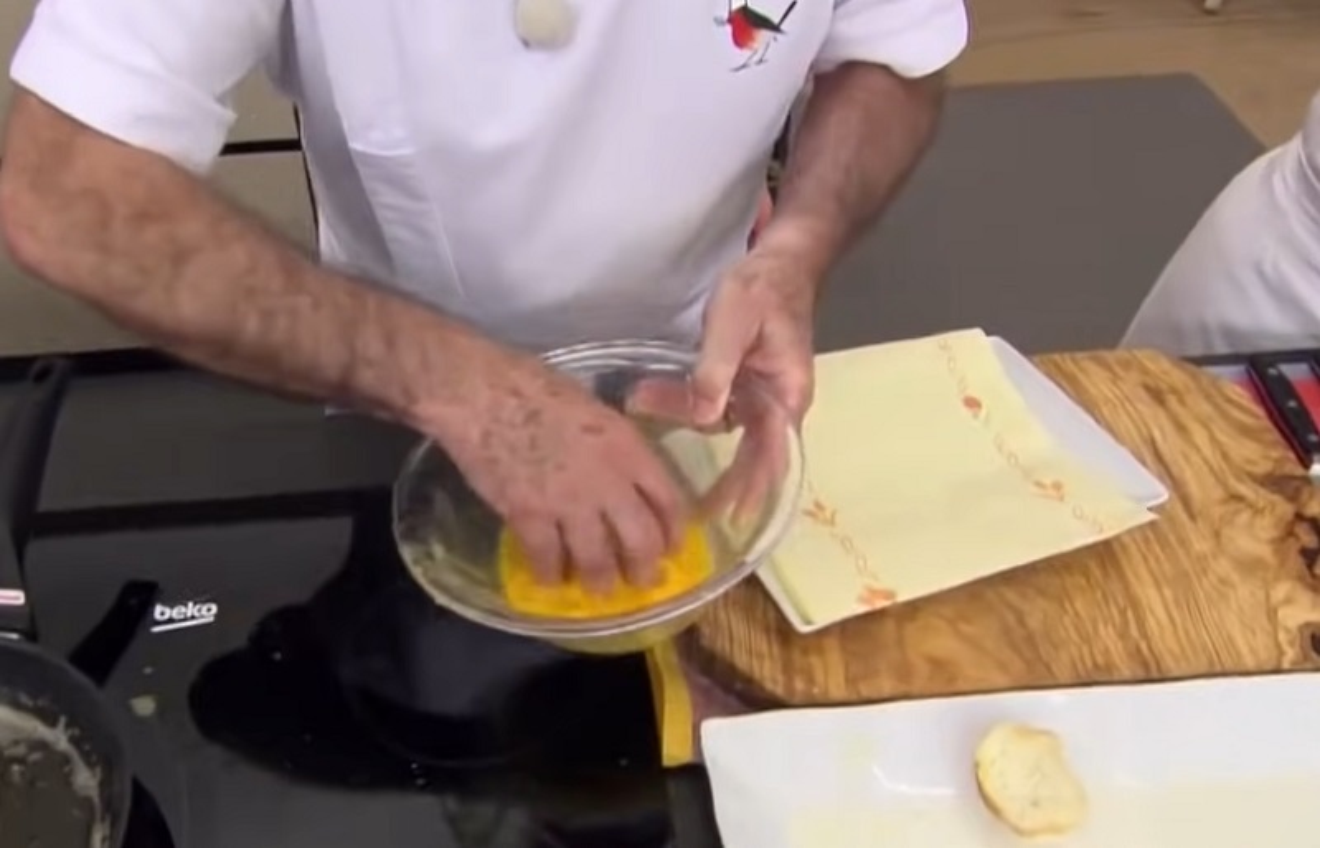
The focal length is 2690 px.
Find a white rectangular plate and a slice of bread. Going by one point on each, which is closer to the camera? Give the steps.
White rectangular plate: pixel (1065, 436), depth ≈ 172.4 cm
Slice of bread: pixel (1030, 781), depth ≈ 144.7 cm
Compare the depths: 144.7 < 172.4
Answer: slice of bread
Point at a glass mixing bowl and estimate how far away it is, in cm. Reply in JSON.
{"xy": [695, 457], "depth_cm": 162.5}
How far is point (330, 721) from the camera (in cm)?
150.4
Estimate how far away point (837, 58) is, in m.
1.854
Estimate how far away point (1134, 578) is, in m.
1.617
